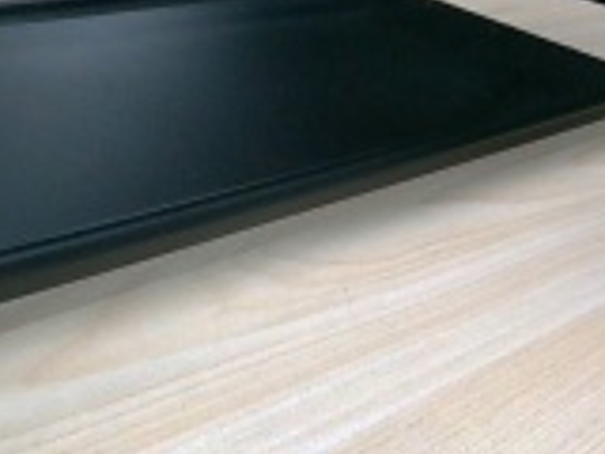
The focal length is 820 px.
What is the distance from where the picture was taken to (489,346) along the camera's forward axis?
0.751 feet

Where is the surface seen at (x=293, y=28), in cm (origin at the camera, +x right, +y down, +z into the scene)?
(-0.6, -10.2, 41.9)

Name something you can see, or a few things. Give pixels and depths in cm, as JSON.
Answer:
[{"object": "shelf", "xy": [179, 122], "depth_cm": 30.4}]

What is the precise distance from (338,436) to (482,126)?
17.8 cm

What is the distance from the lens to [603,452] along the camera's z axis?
0.653 ft

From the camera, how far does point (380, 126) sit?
326 mm

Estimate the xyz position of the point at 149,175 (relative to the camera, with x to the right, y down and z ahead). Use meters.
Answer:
(-0.051, -0.017, 0.266)

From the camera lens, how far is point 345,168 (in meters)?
0.283

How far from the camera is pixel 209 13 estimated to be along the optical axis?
427 millimetres

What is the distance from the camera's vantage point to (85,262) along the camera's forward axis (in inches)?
8.94

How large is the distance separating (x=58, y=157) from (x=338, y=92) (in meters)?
0.132

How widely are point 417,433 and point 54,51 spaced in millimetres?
238

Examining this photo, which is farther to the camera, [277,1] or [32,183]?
[277,1]

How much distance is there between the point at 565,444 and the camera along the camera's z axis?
0.199 meters

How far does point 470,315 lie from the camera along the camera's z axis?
24.0cm

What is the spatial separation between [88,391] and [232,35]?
0.815 ft

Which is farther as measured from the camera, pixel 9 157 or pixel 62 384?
pixel 9 157

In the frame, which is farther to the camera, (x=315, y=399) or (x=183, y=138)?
(x=183, y=138)
